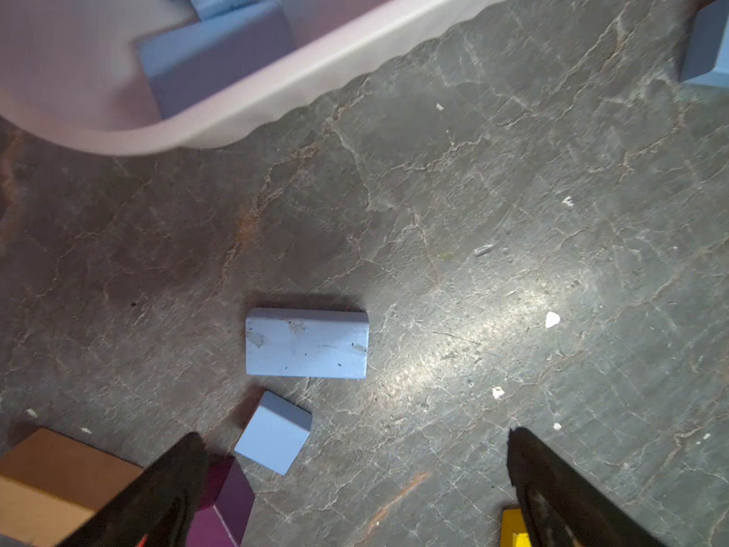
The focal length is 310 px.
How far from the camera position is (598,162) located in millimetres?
157

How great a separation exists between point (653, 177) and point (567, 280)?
6.3 centimetres

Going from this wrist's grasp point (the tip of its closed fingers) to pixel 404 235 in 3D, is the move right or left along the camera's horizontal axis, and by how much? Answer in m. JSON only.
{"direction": "right", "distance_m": 0.023}

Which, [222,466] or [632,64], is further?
[222,466]

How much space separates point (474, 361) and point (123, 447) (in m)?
0.204

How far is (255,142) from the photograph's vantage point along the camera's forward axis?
14.5 centimetres

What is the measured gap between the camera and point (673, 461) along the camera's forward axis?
0.195 meters

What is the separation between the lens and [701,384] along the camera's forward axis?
186 millimetres

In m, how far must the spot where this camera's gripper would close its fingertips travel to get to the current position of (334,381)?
0.078

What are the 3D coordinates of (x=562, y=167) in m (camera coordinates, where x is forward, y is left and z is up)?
(0.156, -0.099, 0.049)

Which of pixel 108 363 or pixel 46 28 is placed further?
pixel 108 363

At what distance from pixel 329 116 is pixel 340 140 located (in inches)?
0.44

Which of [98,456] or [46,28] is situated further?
[98,456]

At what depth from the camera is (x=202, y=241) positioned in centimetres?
15.2

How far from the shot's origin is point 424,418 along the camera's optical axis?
0.589 ft

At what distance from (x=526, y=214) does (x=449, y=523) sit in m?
0.182

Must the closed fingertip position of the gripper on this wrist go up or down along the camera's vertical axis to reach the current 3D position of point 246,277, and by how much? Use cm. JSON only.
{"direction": "up", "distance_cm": 4.8}

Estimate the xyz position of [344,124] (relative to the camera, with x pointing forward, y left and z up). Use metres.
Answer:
(0.146, 0.010, 0.066)

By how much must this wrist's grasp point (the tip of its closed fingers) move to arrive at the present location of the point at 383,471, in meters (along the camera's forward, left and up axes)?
(0.089, -0.014, -0.061)

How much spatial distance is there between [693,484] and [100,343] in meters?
0.361

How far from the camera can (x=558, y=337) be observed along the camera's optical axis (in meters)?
0.174

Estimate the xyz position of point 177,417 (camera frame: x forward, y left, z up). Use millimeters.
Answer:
(170, 105, -76)

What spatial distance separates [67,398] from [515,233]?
25.4 cm

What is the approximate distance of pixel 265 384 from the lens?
170 millimetres

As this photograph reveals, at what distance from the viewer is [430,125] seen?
0.486 feet
